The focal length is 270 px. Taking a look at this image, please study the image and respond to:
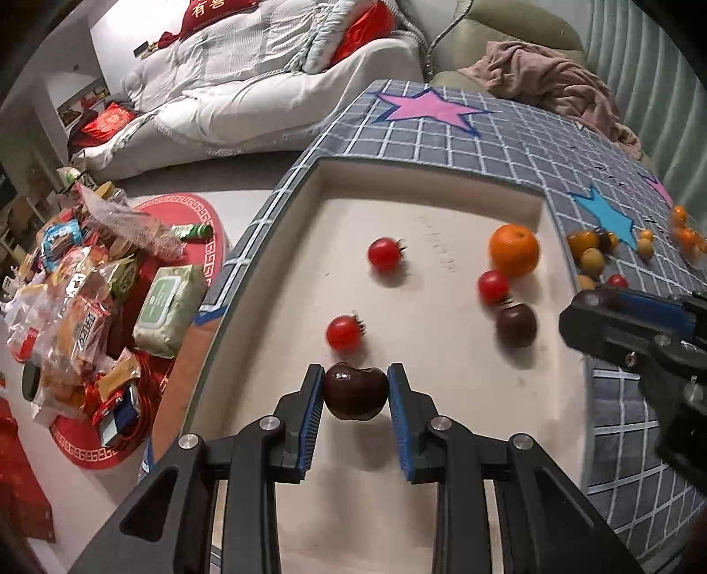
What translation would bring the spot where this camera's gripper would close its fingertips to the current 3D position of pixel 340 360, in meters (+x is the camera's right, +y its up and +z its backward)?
(-0.009, 0.001, -0.026)

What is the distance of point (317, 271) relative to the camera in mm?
191

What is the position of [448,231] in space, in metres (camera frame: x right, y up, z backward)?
(0.073, 0.057, -0.204)

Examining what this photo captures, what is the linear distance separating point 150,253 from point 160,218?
19.8 cm

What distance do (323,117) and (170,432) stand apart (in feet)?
3.427

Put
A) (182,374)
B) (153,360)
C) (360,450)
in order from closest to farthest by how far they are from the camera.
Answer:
(360,450) < (182,374) < (153,360)

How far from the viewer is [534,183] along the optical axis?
24.5 cm

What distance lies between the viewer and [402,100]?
0.382 metres

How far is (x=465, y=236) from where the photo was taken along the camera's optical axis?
200 millimetres

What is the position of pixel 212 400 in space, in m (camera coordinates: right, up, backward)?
(-0.080, -0.054, -0.129)

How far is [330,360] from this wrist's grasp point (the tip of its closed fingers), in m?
0.030

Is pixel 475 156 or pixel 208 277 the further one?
pixel 208 277

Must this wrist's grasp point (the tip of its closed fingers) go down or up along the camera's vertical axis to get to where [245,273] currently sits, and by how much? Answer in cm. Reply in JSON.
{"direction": "up", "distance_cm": 5.2}

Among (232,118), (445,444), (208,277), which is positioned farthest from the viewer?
(232,118)

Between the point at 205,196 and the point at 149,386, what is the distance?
47.13 inches

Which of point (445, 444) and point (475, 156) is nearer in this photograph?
point (445, 444)

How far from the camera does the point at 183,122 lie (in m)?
0.924

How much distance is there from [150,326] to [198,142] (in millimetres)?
1174

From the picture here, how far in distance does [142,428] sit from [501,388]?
1.438ft

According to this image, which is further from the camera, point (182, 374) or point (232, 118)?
point (232, 118)

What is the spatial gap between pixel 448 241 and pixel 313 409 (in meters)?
0.162

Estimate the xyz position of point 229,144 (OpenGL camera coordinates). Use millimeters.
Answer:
(-591, 733, -1014)

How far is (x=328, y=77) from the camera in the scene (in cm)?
71.8

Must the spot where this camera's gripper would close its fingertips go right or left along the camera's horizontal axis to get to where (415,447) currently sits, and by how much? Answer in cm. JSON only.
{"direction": "right", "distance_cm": 1.8}

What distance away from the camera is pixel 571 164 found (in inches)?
10.88

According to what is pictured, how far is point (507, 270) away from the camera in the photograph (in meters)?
0.165

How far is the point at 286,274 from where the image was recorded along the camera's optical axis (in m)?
0.192
